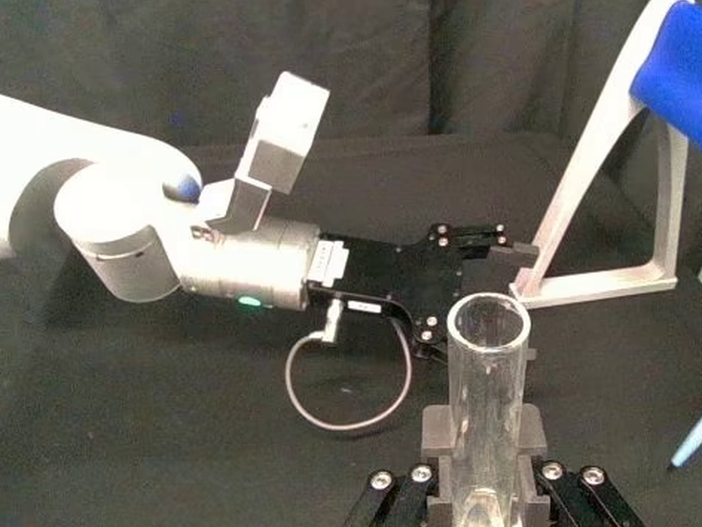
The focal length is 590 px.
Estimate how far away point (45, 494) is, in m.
0.37
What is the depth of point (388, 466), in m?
0.40
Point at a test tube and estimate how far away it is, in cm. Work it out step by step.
Position in the image: (490, 325)
Endpoints: (452, 418), (519, 418)
Apparent span = 519 - 452 = 67 px
Actual span: about 1.6 cm
Depth = focal length * actual span / apparent span = 590 * 1.6 / 67 = 14.1 cm
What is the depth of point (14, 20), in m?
0.66
